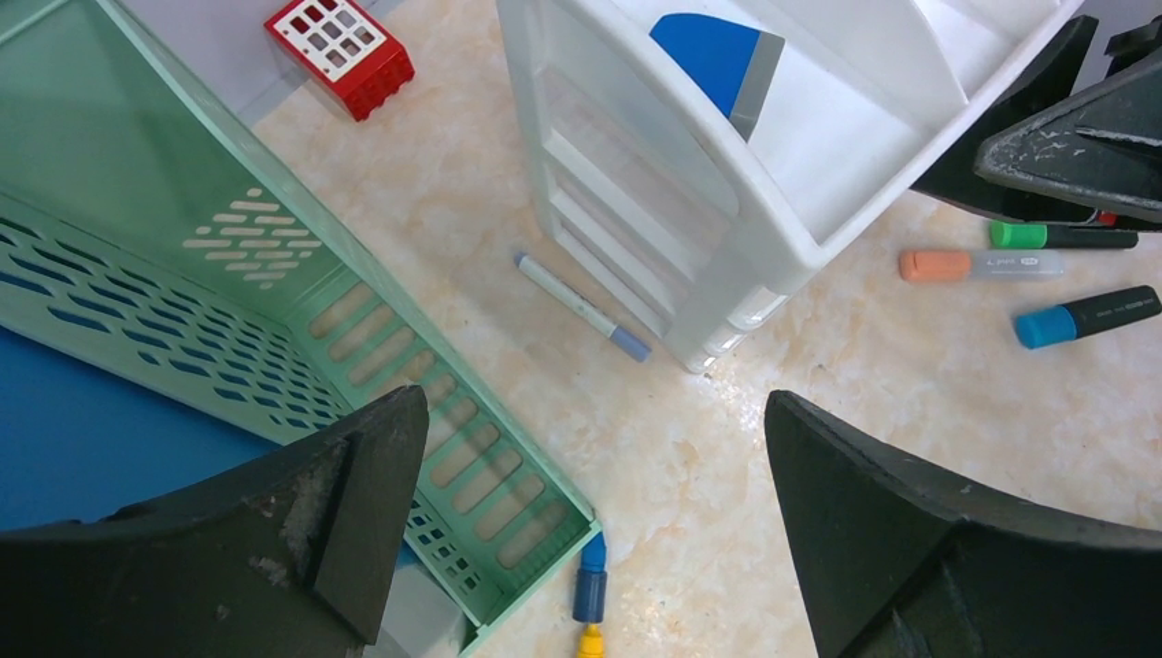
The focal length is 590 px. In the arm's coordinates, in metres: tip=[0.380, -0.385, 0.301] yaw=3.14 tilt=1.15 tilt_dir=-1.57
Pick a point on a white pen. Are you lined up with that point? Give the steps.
White pen: at (615, 332)
Going straight down, the gripper lands at: (592, 468)
Error right in the picture ~ 0.017 m
Error up in the picture ~ 0.096 m
Picture right, in the arm's axes = (cos(yaw), sin(yaw)) = (cos(3.14), sin(3.14)) = (-1.000, 0.002)
Picture up, in the arm's axes = (-sin(yaw), cos(yaw)) = (-0.002, -1.000)
Move = error right * picture right + error up * picture up = 0.017 * (-1.000, 0.002) + 0.096 * (-0.002, -1.000) = (-0.017, -0.096) m
Goal = tip + move = (0.380, -0.385) + (-0.017, -0.096) = (0.363, -0.481) m
Length of the move = sqrt((-0.017)**2 + (-0.096)**2) = 0.097 m
Lined up (within 0.02 m)? 0.097 >= 0.02, so no
